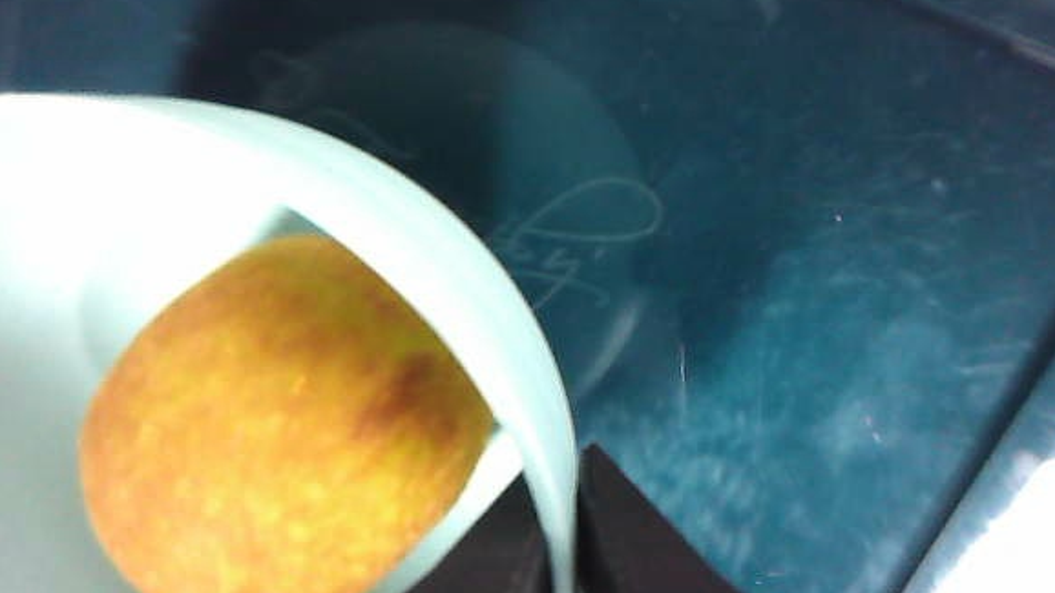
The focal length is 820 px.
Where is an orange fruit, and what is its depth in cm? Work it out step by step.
Position in the image: (285, 429)
Opposite edges: (150, 324), (391, 565)
Apparent span = sqrt((391 - 150)^2 + (565 - 324)^2) = 341 px
Actual span: about 5.1 cm
Depth = focal length * actual span / apparent span = 820 * 5.1 / 341 = 12.3 cm
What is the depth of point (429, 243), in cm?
9.9
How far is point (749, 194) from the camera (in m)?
0.154
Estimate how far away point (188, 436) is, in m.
0.117
